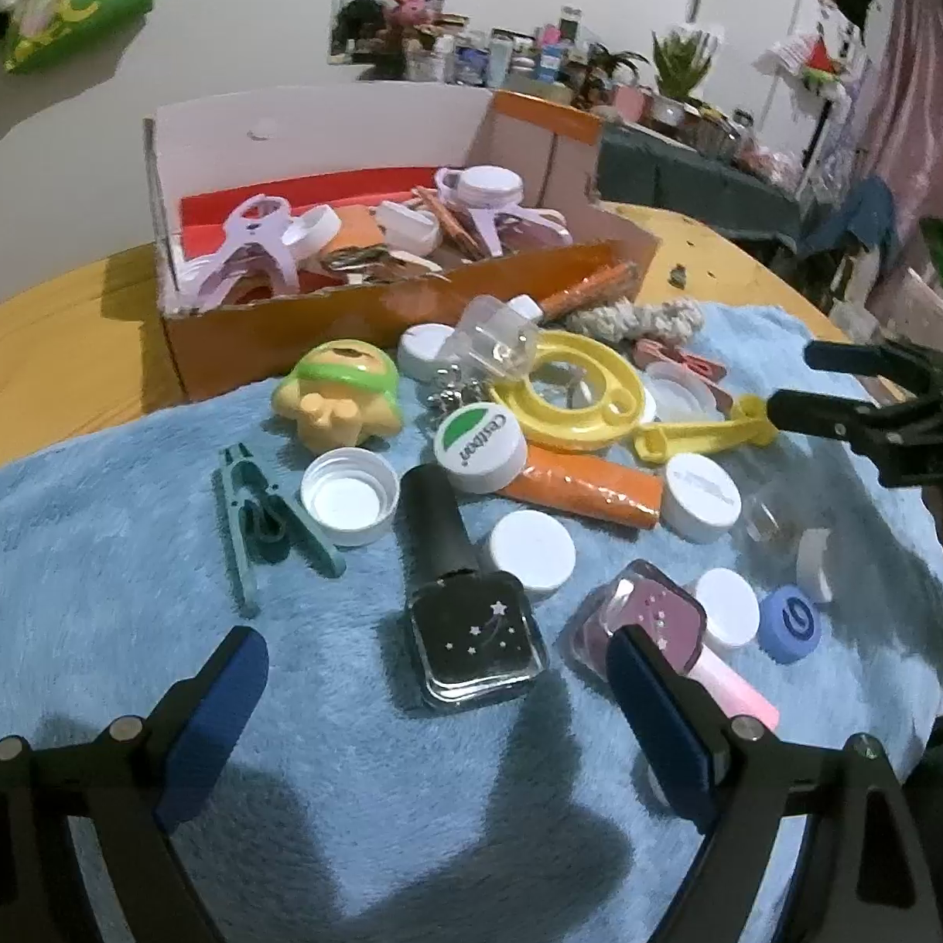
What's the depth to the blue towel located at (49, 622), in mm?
118 millimetres.
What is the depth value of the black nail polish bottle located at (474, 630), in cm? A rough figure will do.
12 centimetres.
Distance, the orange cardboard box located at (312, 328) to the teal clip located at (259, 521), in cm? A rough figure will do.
8 centimetres.
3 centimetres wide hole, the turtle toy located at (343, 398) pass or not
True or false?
False.
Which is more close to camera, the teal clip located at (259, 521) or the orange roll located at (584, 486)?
The teal clip.
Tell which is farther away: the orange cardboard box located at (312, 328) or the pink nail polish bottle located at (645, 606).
The orange cardboard box.
